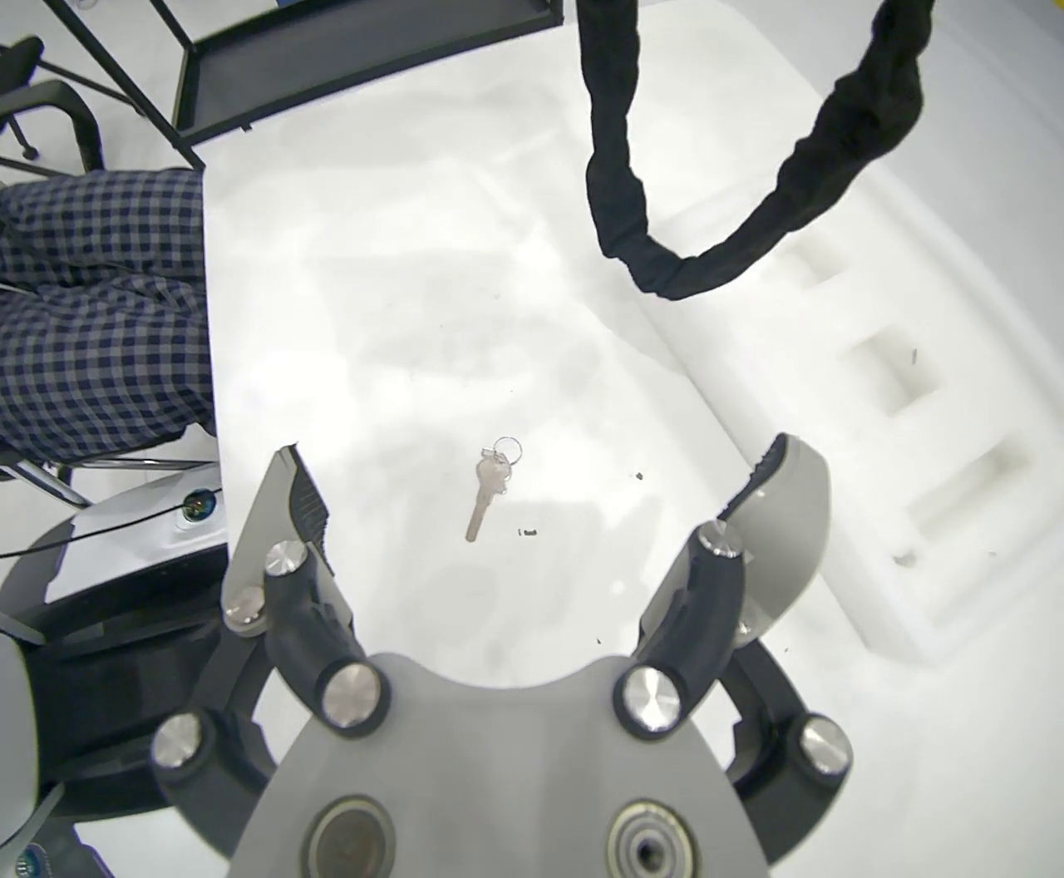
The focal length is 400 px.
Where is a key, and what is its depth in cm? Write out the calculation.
Pixel: (493, 467)
Edges: (473, 541), (498, 453)
Size in pixels = √((498 - 473)² + (541 - 453)²) = 91 px
Real size ≈ 6.2 cm
Distance from the camera = focal length · real size / size in pixels = 400 · 6.2 / 91 = 27.3 cm
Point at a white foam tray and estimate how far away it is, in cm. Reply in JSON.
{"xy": [874, 339], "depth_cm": 24.4}
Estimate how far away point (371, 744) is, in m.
0.052
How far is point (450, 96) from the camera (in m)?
0.392
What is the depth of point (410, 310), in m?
0.321
